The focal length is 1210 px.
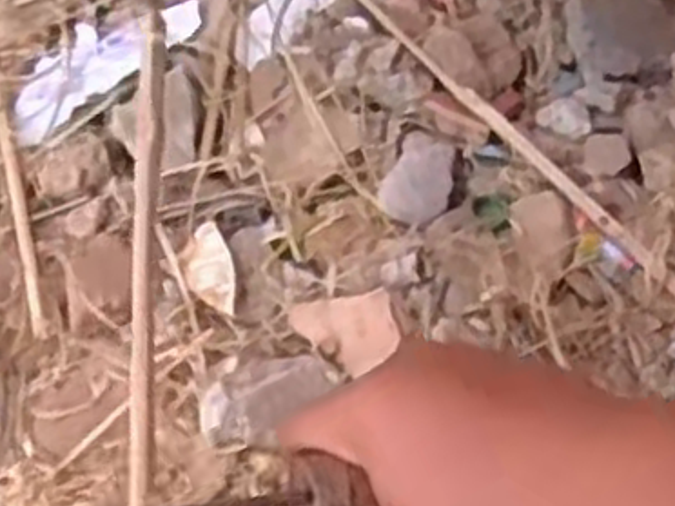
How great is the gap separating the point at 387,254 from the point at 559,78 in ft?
0.74

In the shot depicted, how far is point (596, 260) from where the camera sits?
2.906ft

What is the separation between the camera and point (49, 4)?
1146 mm

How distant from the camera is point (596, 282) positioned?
2.872 feet

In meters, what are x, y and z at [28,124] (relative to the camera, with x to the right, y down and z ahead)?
(-0.256, -0.107, 1.035)

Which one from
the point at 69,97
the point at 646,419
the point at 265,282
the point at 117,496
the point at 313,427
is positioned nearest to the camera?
the point at 646,419

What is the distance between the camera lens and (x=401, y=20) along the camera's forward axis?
1.02 meters

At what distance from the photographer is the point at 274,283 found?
913 millimetres

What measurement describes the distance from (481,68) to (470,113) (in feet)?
0.14

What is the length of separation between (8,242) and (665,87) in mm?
535

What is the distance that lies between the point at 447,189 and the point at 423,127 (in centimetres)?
8.3

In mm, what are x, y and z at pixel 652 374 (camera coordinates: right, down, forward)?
(222, 86, 837)

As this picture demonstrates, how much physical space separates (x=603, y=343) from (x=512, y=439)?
0.48 metres

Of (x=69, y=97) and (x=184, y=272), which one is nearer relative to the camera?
(x=184, y=272)

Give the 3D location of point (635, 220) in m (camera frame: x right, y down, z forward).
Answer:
(0.224, -0.025, 0.890)

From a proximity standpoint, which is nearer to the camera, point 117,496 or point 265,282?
point 117,496

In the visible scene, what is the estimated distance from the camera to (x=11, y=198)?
3.261ft

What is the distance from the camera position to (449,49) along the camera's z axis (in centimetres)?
98.9

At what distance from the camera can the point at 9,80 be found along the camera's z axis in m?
1.07

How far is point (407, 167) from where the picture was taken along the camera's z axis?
0.94 m

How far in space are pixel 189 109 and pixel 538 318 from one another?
13.65 inches

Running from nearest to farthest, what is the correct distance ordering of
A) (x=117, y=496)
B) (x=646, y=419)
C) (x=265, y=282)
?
(x=646, y=419)
(x=117, y=496)
(x=265, y=282)
